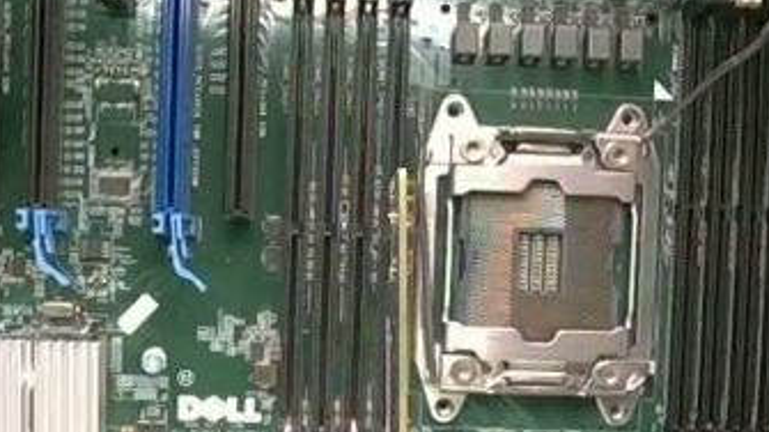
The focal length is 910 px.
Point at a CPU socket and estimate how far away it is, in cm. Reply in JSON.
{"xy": [538, 217], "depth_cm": 28.7}
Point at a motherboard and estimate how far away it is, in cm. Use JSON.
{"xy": [324, 263], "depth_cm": 28.6}
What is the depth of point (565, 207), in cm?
28.7
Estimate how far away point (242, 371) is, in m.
0.29
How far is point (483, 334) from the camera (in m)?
0.29
